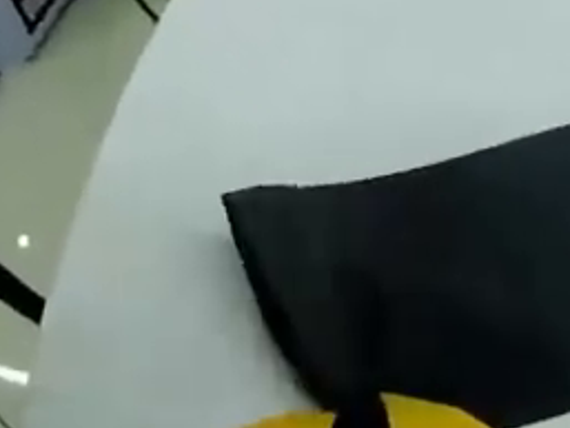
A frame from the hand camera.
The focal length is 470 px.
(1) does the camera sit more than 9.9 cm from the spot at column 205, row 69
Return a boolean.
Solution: True
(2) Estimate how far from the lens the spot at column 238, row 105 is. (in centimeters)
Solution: 20.3
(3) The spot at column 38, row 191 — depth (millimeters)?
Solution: 1262
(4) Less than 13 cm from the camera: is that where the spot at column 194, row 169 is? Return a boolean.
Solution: False
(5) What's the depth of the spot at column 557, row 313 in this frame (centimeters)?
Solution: 12.7
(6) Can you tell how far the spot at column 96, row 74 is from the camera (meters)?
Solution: 1.503
